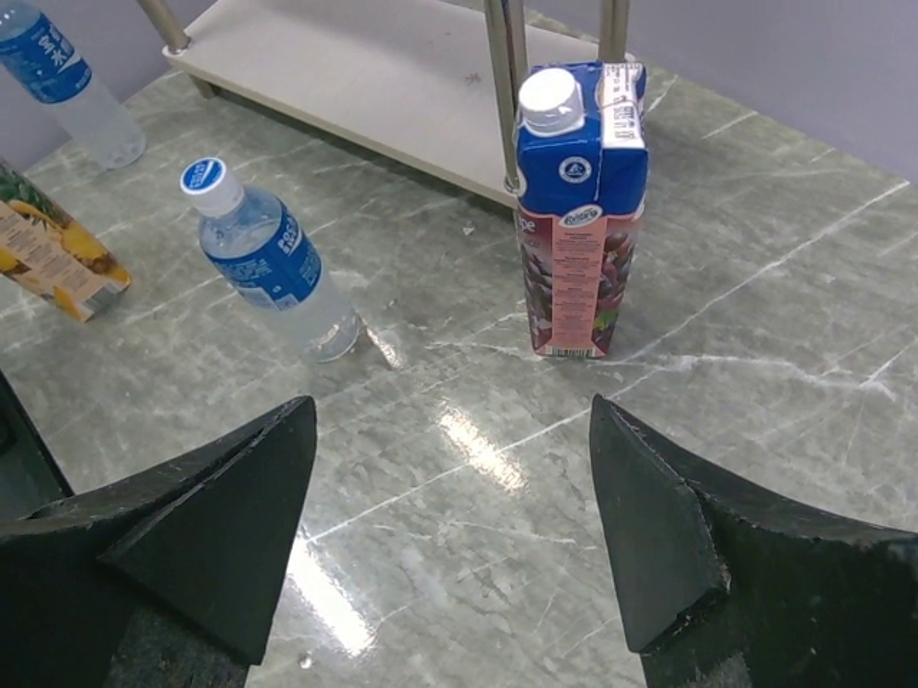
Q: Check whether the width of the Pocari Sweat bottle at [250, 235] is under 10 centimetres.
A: yep
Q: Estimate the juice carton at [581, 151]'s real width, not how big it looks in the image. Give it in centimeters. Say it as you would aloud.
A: seven centimetres
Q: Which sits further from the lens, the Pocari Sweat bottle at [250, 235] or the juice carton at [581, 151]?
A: the Pocari Sweat bottle
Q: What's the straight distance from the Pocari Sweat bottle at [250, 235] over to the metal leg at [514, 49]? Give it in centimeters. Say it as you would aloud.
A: twenty-one centimetres
